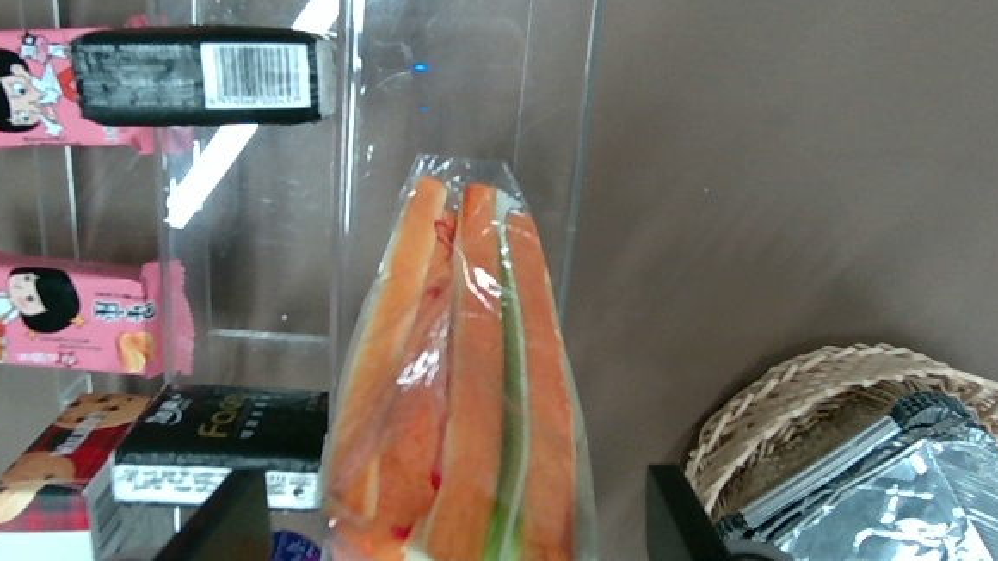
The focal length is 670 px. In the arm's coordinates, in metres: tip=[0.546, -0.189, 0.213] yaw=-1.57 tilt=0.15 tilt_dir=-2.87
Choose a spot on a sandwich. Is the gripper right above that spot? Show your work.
Sandwich: at (465, 401)
Going straight down, the gripper lands at: (463, 473)
Offset right in the picture ≈ 0.001 m
Offset up in the picture ≈ 0.023 m
Picture right, in the arm's axes = (cos(yaw), sin(yaw)) = (cos(-1.57), sin(-1.57)) = (0.001, -1.000)
Picture up, in the arm's axes = (-sin(yaw), cos(yaw)) = (1.000, 0.001)
Move = offset right * picture right + offset up * picture up = 0.001 * (0.001, -1.000) + 0.023 * (1.000, 0.001) = (0.023, -0.001) m
Goal = tip + move = (0.546, -0.189) + (0.023, -0.001) = (0.569, -0.190) m
Length of the move = sqrt(0.023^2 + (-0.001)^2) = 0.023 m
Lined up (within 0.02 m)? 0.023 >= 0.02, so no
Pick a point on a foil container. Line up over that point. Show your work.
Foil container: at (893, 493)
Going straight down, the gripper lands at: (463, 473)
Offset right in the picture ≈ 0.225 m
Offset up in the picture ≈ -0.139 m
Picture right, in the arm's axes = (cos(yaw), sin(yaw)) = (cos(-1.57), sin(-1.57)) = (0.001, -1.000)
Picture up, in the arm's axes = (-sin(yaw), cos(yaw)) = (1.000, 0.001)
Move = offset right * picture right + offset up * picture up = 0.225 * (0.001, -1.000) + (-0.139) * (1.000, 0.001) = (-0.139, -0.225) m
Goal = tip + move = (0.546, -0.189) + (-0.139, -0.225) = (0.407, -0.414) m
Length of the move = sqrt((-0.139)^2 + (-0.225)^2) = 0.264 m
Lined up already (within 0.02 m)? 0.264 >= 0.02, so no
